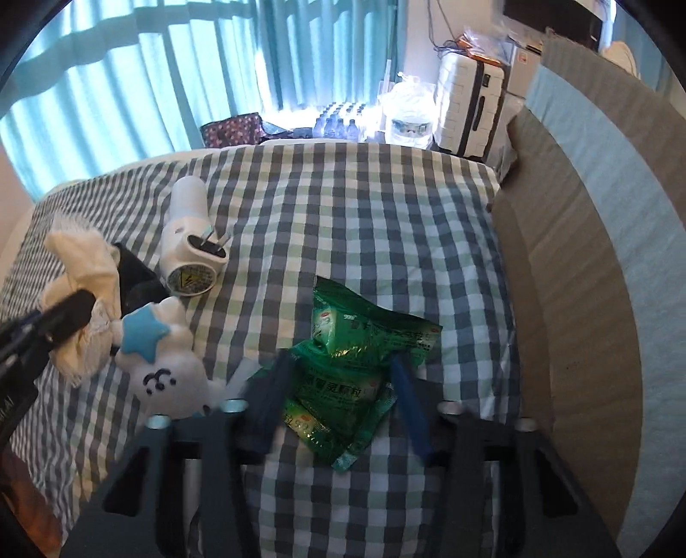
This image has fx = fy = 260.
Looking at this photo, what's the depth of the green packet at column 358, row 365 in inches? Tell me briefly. Maybe 4.5 inches.
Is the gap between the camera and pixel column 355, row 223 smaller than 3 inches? no
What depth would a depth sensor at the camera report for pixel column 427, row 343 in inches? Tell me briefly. Estimated at 5.0 inches.
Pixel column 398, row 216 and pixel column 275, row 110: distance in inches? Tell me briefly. Estimated: 75.4 inches.
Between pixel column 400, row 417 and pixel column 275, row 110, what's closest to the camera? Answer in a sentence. The nearer one is pixel column 400, row 417.
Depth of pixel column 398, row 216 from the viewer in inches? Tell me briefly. 7.2 inches from the camera.
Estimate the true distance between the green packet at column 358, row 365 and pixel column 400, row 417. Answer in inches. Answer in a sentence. That's roughly 1.5 inches.
